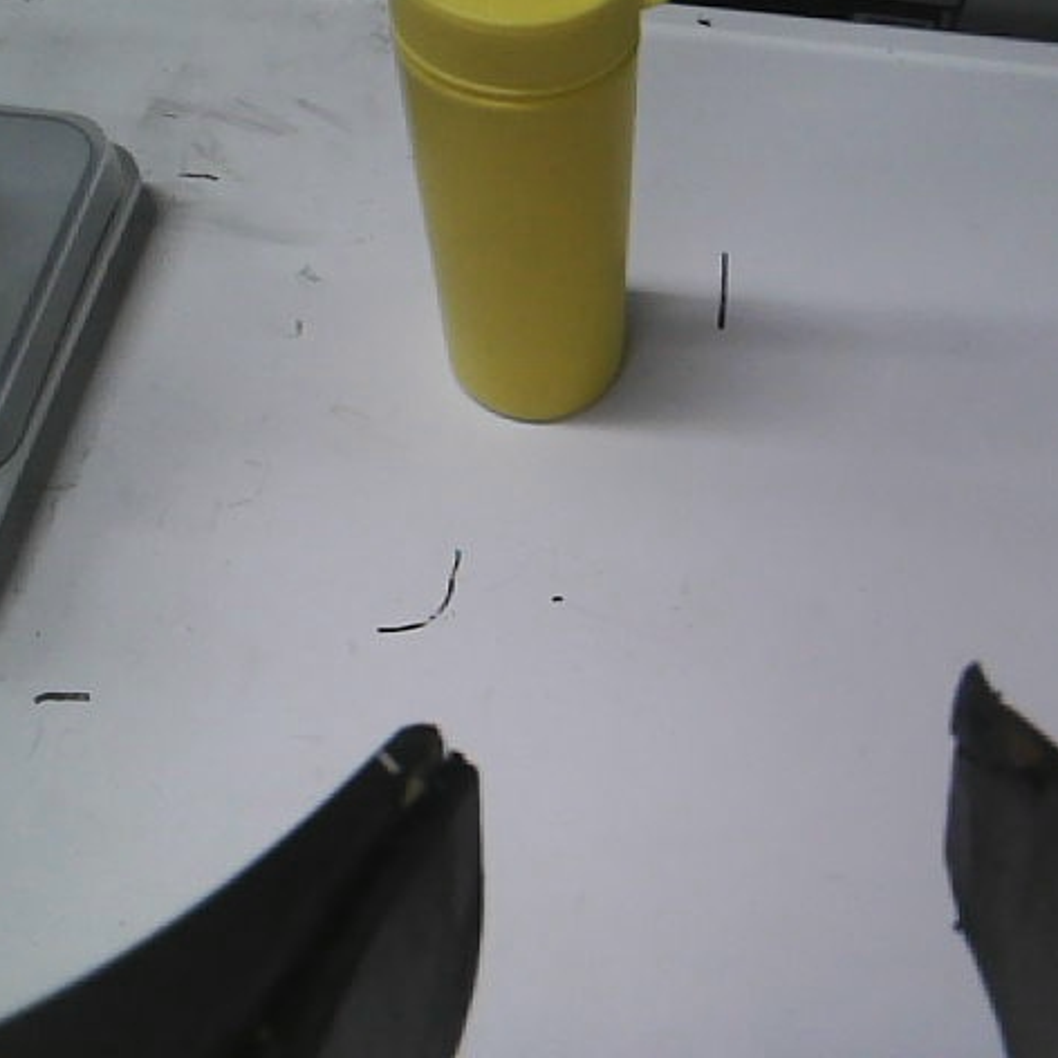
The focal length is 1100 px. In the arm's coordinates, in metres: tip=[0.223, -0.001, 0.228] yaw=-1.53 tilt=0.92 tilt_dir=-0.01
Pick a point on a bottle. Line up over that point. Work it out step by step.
Bottle: at (521, 70)
Where the gripper would land: (667, 1039)
Error right in the image ~ -0.037 m
Error up in the image ~ 0.190 m
Image right, in the arm's axes = (cos(yaw), sin(yaw)) = (cos(-1.53), sin(-1.53)) = (0.041, -0.999)
Image up, in the arm's axes = (-sin(yaw), cos(yaw)) = (0.999, 0.041)
Move = error right * image right + error up * image up = -0.037 * (0.041, -0.999) + 0.190 * (0.999, 0.041) = (0.188, 0.045) m
Target = tip + move = (0.223, -0.001) + (0.188, 0.045) = (0.411, 0.044) m
Length of the move = sqrt(0.188**2 + 0.045**2) = 0.193 m
Lined up before the move (within 0.02 m)? 0.193 >= 0.02, so no
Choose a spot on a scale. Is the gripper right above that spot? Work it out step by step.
Scale: at (61, 205)
Where the gripper would land: (667, 1039)
Error right in the image ~ -0.204 m
Error up in the image ~ 0.251 m
Image right, in the arm's axes = (cos(yaw), sin(yaw)) = (cos(-1.53), sin(-1.53)) = (0.041, -0.999)
Image up, in the arm's axes = (-sin(yaw), cos(yaw)) = (0.999, 0.041)
Move = error right * image right + error up * image up = -0.204 * (0.041, -0.999) + 0.251 * (0.999, 0.041) = (0.242, 0.214) m
Target = tip + move = (0.223, -0.001) + (0.242, 0.214) = (0.465, 0.213) m
Length of the move = sqrt(0.242**2 + 0.214**2) = 0.323 m
Lined up (within 0.02 m)? 0.323 >= 0.02, so no
